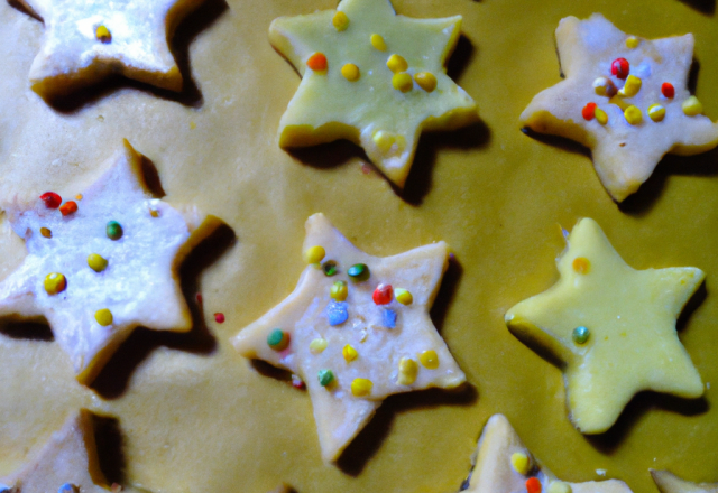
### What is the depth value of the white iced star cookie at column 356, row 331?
about 19.3 centimetres

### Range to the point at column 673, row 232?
about 21.1 centimetres

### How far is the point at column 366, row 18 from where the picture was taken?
about 21.0 centimetres

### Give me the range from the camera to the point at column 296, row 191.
about 20.8 centimetres

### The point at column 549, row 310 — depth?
about 19.6 centimetres

